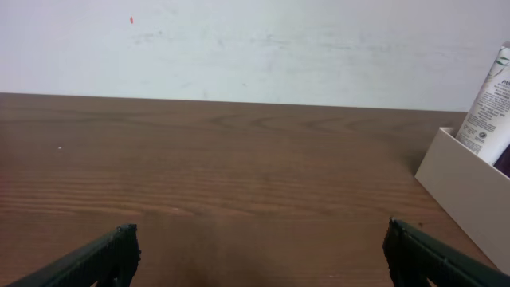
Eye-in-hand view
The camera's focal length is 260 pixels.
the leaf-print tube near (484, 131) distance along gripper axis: 216 mm
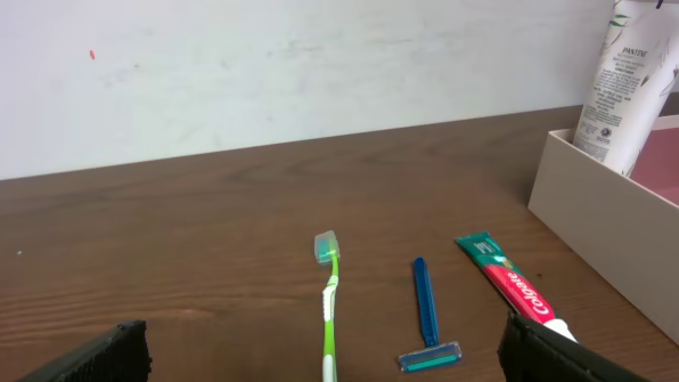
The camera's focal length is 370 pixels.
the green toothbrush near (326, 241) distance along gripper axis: 249 mm
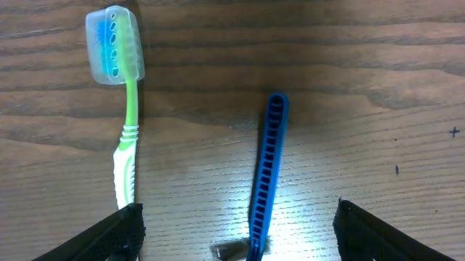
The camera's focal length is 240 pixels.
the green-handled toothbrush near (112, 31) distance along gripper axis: 53 mm
